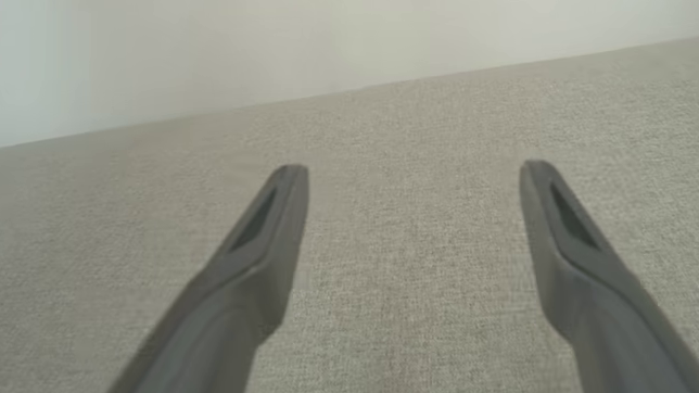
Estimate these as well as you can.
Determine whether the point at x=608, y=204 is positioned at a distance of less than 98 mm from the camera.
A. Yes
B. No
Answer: B. No
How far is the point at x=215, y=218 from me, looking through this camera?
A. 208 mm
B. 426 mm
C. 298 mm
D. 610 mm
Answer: C. 298 mm
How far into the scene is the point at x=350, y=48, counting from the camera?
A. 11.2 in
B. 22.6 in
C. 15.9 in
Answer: B. 22.6 in
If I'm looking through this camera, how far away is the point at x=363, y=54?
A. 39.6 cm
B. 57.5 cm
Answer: B. 57.5 cm
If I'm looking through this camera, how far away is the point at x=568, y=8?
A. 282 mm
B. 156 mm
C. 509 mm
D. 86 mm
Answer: C. 509 mm
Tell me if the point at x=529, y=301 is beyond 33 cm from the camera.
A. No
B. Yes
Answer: A. No
